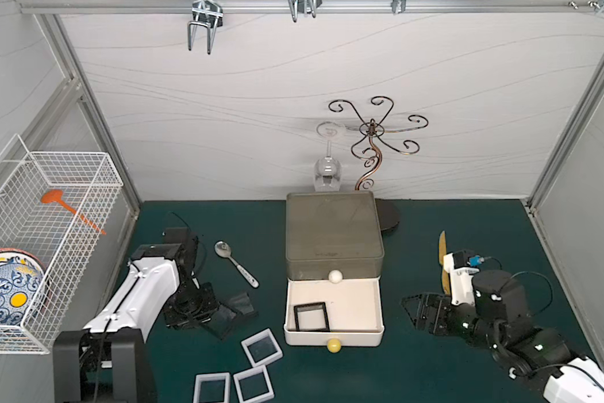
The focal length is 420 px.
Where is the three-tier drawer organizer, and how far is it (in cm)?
(335, 256), 85.3 cm
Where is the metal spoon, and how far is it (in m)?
(221, 248), 1.109 m
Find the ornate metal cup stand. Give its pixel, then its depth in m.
(366, 148), 0.869 m
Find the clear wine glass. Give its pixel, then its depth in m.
(327, 170), 0.971 m
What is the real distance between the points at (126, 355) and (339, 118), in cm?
71.1
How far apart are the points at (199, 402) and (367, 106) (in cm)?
75.6
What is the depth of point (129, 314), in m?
0.52
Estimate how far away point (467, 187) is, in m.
1.24
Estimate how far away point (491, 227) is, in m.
1.19
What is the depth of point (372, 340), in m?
0.86
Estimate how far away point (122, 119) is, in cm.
104.5
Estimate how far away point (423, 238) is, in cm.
115.0
